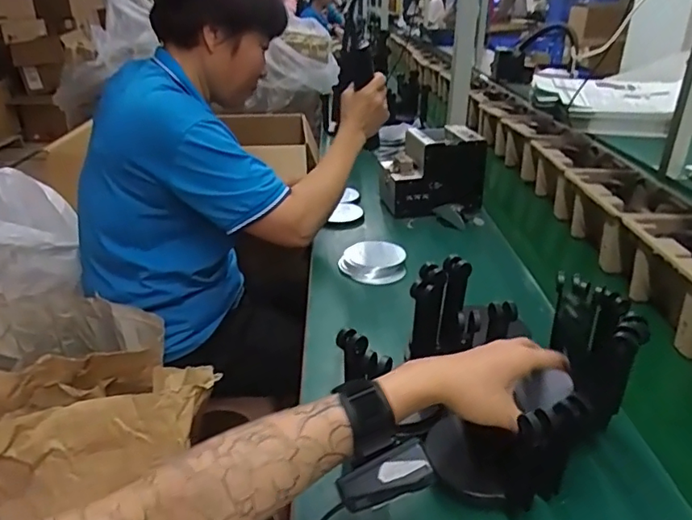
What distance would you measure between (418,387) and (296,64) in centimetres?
214.2

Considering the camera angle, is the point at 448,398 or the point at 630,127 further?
the point at 630,127

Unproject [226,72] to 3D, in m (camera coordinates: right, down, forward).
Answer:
(-0.215, -0.336, 0.966)

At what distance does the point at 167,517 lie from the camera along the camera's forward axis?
0.348m

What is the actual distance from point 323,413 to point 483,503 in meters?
0.180

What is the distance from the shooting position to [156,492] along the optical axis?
1.149ft

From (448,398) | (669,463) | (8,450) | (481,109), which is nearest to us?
(448,398)

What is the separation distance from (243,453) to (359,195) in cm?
88.0

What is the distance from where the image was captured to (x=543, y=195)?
1.217 metres

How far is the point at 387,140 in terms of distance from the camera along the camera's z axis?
1.598 m

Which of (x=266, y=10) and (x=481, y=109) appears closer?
(x=266, y=10)

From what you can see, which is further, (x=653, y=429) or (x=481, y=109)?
(x=481, y=109)

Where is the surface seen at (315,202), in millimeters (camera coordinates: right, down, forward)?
(-51, -97, 912)

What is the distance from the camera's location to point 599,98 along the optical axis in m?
1.887

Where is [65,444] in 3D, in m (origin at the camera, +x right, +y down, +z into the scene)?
(-0.371, 0.244, 0.713)

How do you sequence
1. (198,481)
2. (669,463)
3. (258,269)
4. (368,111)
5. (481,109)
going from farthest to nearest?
(481,109) > (258,269) > (368,111) > (669,463) > (198,481)

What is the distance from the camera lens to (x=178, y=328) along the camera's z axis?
3.204 feet

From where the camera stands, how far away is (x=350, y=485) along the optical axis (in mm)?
392

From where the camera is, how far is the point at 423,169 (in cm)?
104.2

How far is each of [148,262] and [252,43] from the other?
16.33 inches

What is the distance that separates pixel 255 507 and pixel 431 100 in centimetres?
230.0

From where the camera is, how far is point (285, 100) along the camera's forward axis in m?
2.221

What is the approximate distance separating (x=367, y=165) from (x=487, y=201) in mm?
452
